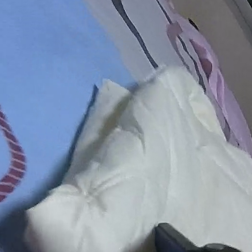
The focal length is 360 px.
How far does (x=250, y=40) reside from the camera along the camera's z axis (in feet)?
6.34

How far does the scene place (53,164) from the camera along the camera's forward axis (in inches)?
7.32

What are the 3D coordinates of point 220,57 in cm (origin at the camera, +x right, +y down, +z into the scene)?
(53.7, -38.3, 197.7)

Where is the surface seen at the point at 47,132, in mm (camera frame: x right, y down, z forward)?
(-41, 4, 190)

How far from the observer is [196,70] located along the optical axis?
26.10 inches

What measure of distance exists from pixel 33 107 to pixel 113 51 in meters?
0.15

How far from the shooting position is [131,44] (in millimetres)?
387

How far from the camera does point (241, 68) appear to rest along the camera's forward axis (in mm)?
1985

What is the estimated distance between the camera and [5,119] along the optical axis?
6.46 inches

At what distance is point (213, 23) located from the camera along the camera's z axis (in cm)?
191.4

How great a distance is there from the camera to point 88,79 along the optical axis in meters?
0.26

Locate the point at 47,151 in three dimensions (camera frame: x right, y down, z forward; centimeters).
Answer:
(-4.0, 1.3, 18.5)

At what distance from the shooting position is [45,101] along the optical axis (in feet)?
0.66

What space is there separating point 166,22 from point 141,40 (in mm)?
206

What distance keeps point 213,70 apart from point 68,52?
53.3cm

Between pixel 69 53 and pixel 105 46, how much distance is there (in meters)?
0.07
